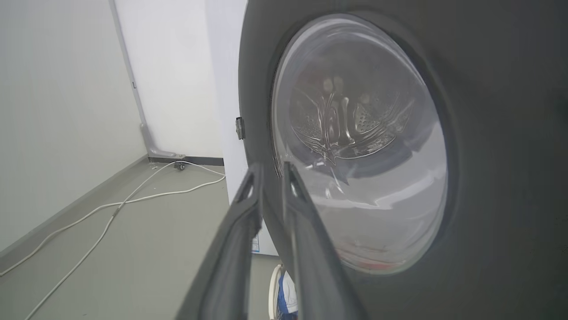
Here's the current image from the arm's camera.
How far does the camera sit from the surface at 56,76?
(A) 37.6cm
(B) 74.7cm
(B)

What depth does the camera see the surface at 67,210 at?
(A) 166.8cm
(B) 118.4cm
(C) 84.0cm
(C)

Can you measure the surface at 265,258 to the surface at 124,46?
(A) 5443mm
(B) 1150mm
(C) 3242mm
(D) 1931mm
(B)

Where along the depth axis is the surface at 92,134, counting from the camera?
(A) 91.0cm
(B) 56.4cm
(A)

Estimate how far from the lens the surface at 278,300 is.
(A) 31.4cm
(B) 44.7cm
(B)

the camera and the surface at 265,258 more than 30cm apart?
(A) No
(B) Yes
(B)

